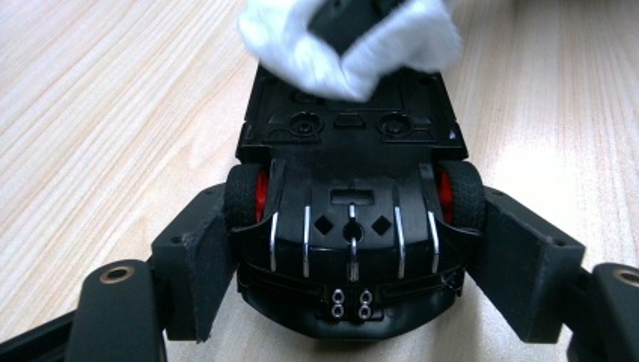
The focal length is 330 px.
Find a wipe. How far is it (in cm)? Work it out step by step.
Position in the image: (413, 41)
Opposite edges: (249, 50), (460, 50)
Size in the image = 460 − 249 = 211 px
Physical size ≈ 5.8 cm
Depth = focal length × physical size ÷ size in the image = 330 × 5.8 ÷ 211 = 9.1 cm
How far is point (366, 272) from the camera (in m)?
0.071
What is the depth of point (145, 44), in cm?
20.1
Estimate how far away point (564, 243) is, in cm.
6.0
